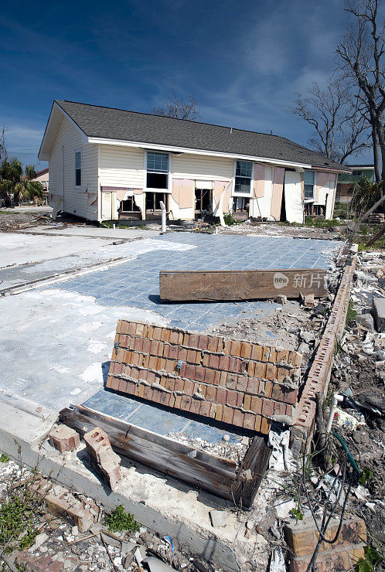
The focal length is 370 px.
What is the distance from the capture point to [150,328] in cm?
328

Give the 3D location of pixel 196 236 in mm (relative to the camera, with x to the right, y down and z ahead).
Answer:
(159, -1894, 13858)

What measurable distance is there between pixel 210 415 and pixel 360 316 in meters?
3.79

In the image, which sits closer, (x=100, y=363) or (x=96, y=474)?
(x=96, y=474)

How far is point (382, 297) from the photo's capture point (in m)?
6.98

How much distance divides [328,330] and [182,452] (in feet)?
8.78

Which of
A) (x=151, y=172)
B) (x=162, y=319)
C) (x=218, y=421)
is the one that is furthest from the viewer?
(x=151, y=172)

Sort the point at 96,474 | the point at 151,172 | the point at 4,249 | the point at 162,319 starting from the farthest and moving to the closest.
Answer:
1. the point at 151,172
2. the point at 4,249
3. the point at 162,319
4. the point at 96,474

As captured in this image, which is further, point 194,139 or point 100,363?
point 194,139

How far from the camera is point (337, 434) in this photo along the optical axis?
292cm

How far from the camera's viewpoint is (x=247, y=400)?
2880mm

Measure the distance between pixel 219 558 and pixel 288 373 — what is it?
126 cm

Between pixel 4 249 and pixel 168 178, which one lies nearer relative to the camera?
pixel 4 249

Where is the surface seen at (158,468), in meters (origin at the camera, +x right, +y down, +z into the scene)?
(-0.23, 1.23, 2.50)

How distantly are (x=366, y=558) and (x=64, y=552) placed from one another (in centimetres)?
175

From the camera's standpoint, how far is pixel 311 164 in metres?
22.0

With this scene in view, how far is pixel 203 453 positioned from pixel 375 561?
1.14m

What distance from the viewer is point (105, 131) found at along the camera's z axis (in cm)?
1564

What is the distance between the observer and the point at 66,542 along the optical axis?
2.21 metres

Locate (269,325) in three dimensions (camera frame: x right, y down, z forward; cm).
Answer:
(104, 53, 496)

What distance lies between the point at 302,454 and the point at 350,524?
1.64ft

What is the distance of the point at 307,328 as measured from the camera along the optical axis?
4.91 m

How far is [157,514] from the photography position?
222 centimetres
